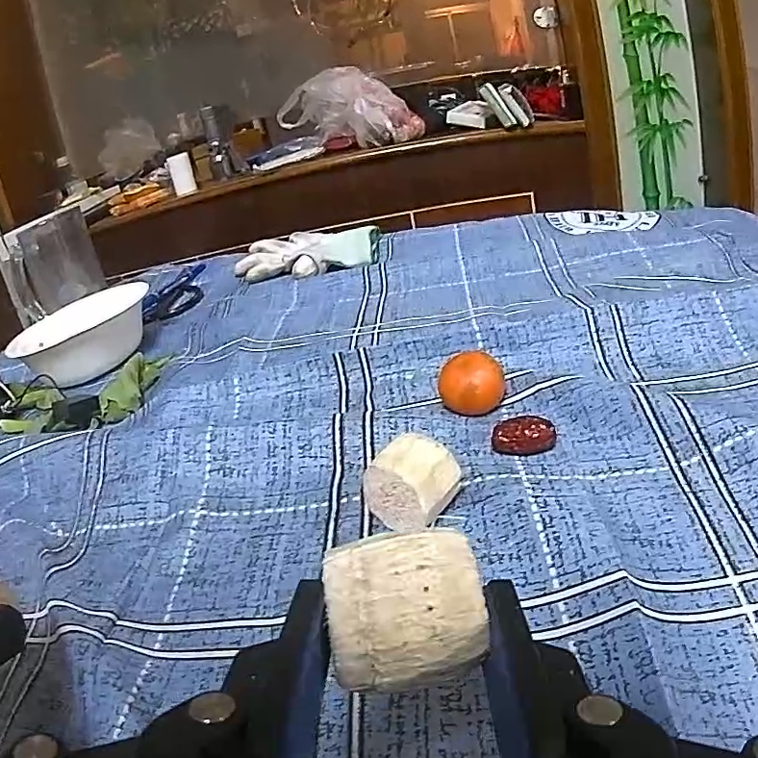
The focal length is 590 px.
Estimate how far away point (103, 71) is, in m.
1.003
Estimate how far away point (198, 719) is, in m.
0.072
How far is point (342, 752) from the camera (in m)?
0.165
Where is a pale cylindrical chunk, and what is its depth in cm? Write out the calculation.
Pixel: (405, 603)
Endpoints: (327, 620), (484, 600)
Size in the image = √((484 − 327)² + (620 − 600)²) = 158 px
Actual size ≈ 3.0 cm
Distance = focal length × actual size ÷ size in the image = 590 × 3.0 ÷ 158 = 11.2 cm
